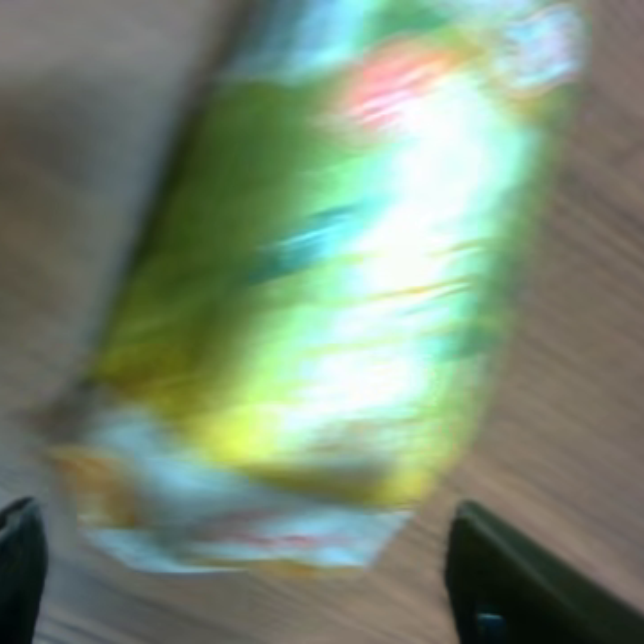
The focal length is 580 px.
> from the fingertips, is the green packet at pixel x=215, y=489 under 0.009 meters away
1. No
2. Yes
1
